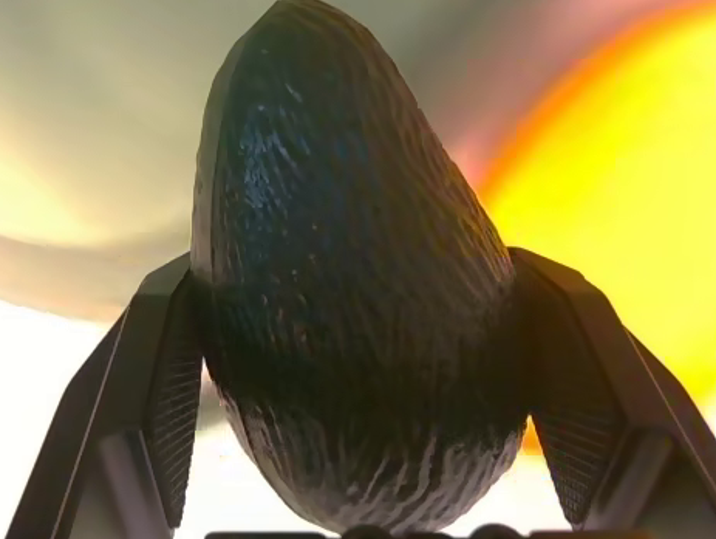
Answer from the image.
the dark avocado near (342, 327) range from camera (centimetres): 9.1
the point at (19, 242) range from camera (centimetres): 16.5
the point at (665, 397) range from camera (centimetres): 8.5
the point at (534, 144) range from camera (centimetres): 20.2
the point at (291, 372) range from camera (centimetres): 9.5
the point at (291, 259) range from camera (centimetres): 9.0
